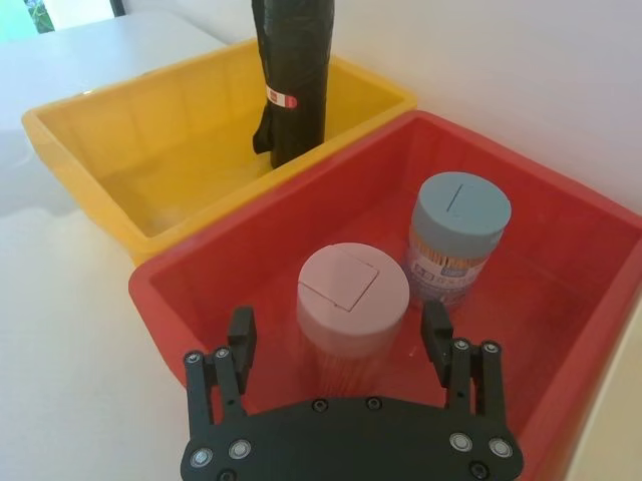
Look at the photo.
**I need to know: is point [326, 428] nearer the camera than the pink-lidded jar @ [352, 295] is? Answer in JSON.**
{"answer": true}

